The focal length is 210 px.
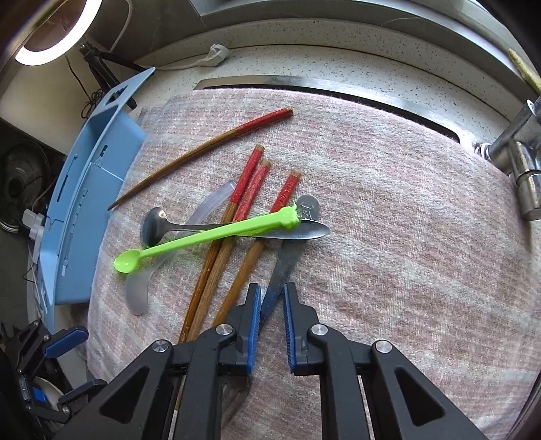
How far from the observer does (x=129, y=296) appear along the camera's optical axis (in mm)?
153

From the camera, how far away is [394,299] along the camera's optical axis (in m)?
0.101

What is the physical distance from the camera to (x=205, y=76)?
0.242 m

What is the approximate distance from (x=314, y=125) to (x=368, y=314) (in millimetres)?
132

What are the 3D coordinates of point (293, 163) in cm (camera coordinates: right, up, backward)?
(1.5, 4.8, -13.6)

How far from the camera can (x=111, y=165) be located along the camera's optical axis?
0.570 feet

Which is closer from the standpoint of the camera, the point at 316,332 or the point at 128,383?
the point at 128,383

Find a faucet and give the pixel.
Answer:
[517, 152]

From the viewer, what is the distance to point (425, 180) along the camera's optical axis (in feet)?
0.351

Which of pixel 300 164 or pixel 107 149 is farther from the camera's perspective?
pixel 107 149

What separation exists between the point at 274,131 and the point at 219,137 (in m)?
0.044

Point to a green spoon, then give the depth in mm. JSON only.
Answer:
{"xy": [210, 237], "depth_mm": 128}

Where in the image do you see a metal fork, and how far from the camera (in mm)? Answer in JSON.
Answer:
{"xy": [287, 257], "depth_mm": 124}

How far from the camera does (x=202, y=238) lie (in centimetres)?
13.0

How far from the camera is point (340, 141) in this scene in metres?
0.130

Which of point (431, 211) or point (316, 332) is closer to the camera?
point (316, 332)

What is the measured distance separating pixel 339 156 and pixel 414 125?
7.1 centimetres

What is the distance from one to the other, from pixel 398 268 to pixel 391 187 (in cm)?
5.0

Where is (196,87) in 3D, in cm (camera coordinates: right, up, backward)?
(-11.2, 21.9, -23.8)

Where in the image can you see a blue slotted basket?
[84,202]

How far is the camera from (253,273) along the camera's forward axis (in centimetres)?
12.9
